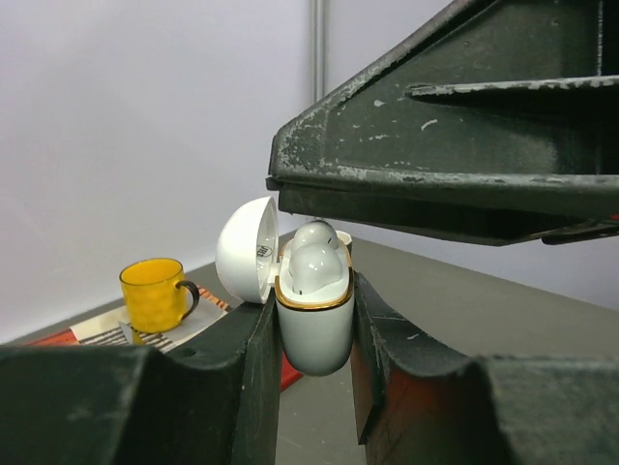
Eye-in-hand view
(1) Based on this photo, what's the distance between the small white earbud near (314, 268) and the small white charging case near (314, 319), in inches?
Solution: 0.6 in
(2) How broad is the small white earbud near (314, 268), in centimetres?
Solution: 1.5 cm
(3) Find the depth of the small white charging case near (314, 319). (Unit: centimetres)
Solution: 10.3 cm
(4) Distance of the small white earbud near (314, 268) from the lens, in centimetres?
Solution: 10.8 cm
